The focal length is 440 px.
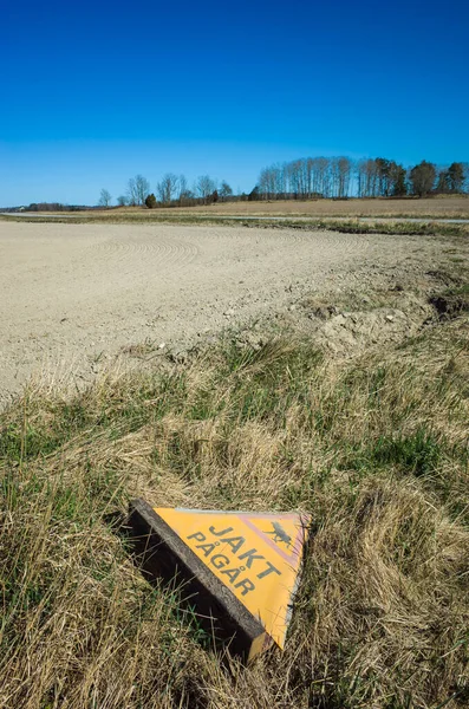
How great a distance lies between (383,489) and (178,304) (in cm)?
527

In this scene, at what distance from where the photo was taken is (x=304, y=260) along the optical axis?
464 inches

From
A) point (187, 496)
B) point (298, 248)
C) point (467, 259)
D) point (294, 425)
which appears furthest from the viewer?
point (298, 248)

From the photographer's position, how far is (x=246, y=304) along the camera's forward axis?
7.21 meters

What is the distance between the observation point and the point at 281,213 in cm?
4144

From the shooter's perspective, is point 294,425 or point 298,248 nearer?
point 294,425

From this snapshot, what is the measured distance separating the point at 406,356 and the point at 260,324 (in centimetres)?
187

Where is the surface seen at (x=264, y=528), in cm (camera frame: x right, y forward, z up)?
(16, 242, -96)

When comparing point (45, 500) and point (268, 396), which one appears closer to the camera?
point (45, 500)

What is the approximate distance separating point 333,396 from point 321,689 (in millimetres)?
2276

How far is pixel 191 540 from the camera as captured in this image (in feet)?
7.48

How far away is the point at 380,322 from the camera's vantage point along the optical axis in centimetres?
594

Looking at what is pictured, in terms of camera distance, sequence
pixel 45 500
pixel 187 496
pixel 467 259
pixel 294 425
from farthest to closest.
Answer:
pixel 467 259 → pixel 294 425 → pixel 187 496 → pixel 45 500

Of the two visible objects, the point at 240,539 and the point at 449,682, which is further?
the point at 240,539

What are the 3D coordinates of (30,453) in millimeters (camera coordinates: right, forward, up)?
(-1284, 2768, -620)

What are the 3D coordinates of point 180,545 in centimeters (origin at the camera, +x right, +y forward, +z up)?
(-27, 218, -94)

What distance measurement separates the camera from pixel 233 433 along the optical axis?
10.2 ft

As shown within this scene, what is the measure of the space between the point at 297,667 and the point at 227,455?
53.6 inches

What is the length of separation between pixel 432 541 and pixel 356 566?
49cm

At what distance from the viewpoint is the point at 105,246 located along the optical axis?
53.3 feet

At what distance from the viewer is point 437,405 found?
12.1ft

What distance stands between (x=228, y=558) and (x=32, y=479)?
113 cm

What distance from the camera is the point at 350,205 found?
65.6 m
